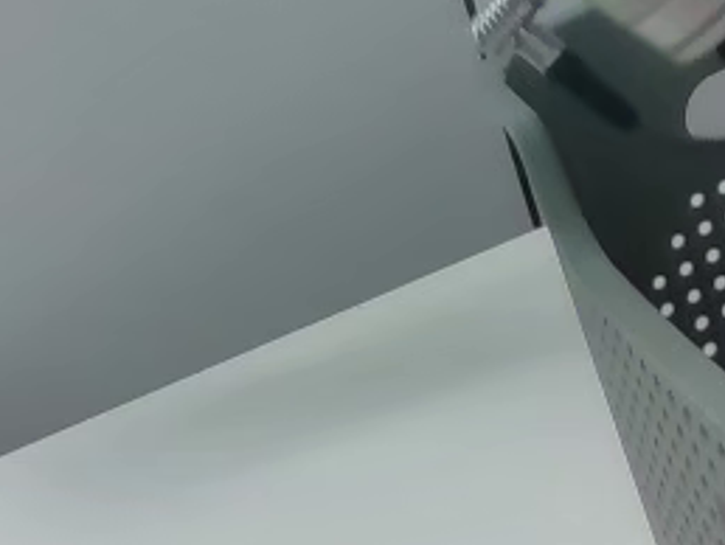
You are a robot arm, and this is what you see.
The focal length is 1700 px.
| camera-to-point at [327, 85] distance | 92.3 cm |
| deeper of the point at [625, 436] and the point at [285, 470] | the point at [285, 470] |
| viewer distance to the point at [46, 386] | 95.8 cm |
| Distance (the point at [625, 436], the point at [335, 391]) | 27.8 cm |
| farther item, the point at [335, 391] vs the point at [181, 164] | the point at [181, 164] |
| the point at [181, 164] distance from the point at [285, 470] | 25.0 cm |
